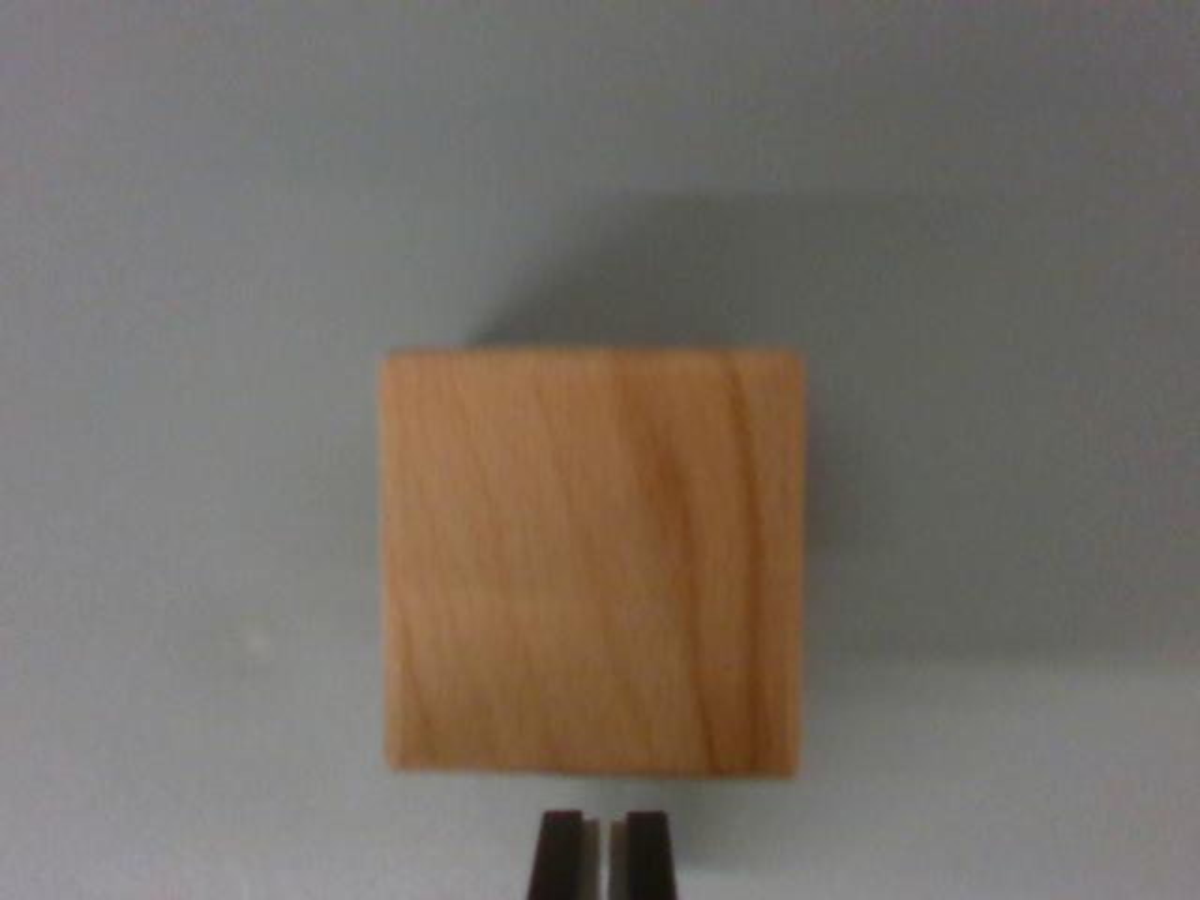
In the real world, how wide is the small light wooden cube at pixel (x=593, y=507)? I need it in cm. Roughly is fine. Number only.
4

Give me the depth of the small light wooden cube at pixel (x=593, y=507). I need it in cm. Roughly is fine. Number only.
12

